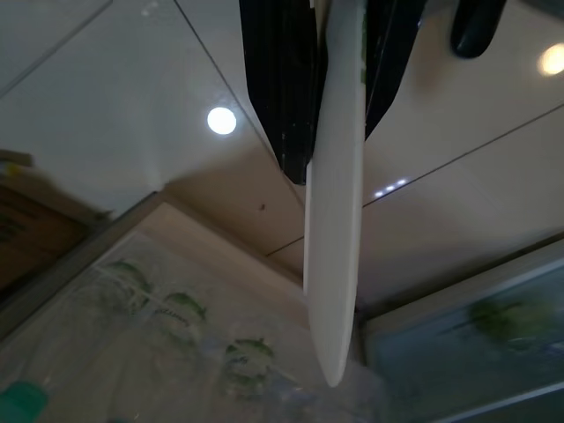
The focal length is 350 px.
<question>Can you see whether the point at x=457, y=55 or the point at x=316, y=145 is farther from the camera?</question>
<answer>point at x=457, y=55</answer>
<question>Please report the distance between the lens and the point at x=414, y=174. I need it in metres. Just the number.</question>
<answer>0.641</answer>
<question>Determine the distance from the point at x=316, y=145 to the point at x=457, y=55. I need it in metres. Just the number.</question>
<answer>0.585</answer>
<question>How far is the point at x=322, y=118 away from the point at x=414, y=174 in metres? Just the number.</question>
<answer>0.615</answer>
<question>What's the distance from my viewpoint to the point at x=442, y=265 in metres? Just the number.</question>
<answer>0.749</answer>
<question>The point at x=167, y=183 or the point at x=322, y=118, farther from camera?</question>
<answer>point at x=167, y=183</answer>
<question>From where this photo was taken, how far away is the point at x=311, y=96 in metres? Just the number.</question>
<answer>0.074</answer>
